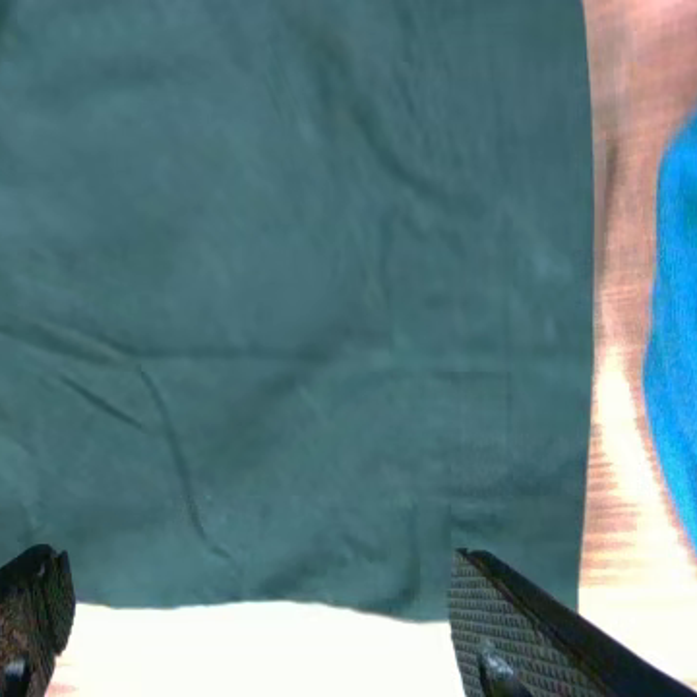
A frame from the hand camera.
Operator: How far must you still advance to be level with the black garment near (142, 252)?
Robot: about 18.6 cm
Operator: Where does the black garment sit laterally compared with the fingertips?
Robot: 5.1 cm left
